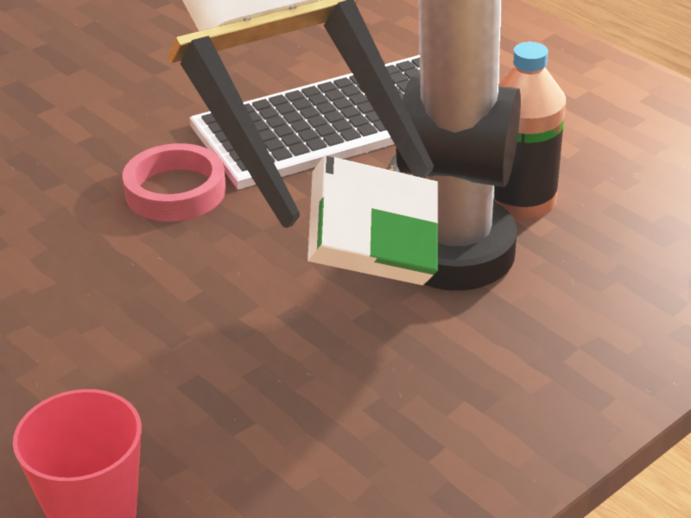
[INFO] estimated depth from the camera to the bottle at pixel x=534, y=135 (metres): 1.218
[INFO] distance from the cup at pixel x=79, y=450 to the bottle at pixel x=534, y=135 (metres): 0.495
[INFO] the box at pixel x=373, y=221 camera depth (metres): 0.803
